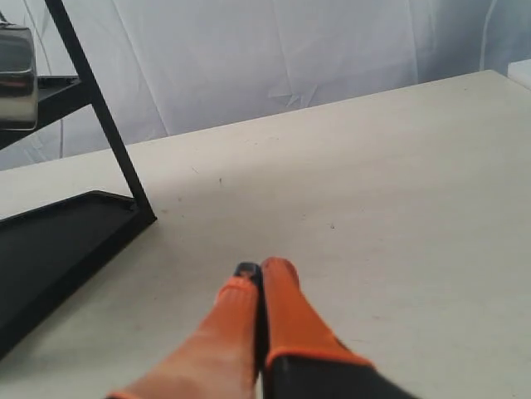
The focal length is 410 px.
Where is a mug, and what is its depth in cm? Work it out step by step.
Position in the image: (17, 76)
Edges: (19, 26), (19, 130)
Span in the image = 130 - 26 = 104 px
True span ~ 7.5 cm
Distance from the camera = focal length * true span / span in the image = 410 * 7.5 / 104 = 29.6 cm
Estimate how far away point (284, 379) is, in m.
0.063
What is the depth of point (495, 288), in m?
0.310
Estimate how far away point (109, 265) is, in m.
0.432
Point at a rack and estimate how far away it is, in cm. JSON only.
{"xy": [58, 241], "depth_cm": 45.6}
